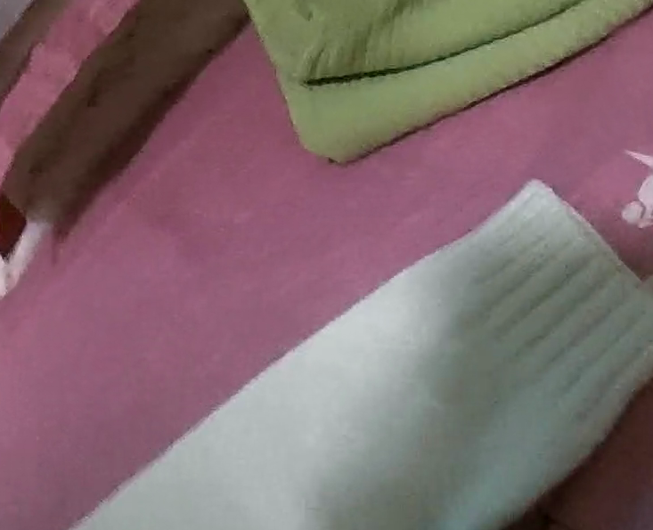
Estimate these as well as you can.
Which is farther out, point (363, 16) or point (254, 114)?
Point (254, 114)
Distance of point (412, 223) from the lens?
21.4 cm
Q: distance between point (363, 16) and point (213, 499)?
17.1 cm
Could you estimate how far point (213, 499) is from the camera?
18.7 cm
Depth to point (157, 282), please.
29.1 cm
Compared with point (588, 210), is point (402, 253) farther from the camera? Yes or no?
Yes
